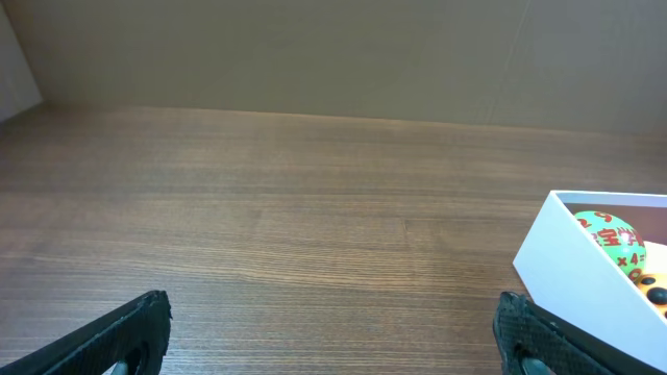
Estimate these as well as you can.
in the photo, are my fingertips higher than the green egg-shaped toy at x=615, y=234 no
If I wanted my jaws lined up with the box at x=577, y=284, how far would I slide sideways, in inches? 7.1 right
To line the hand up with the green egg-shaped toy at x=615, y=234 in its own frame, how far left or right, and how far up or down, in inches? 8.5 right, 2.9 down
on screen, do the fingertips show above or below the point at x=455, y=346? above
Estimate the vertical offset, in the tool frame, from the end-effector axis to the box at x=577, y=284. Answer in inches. 4.0 down
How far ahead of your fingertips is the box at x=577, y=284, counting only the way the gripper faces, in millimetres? 121
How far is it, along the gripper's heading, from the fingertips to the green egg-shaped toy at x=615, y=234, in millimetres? 144
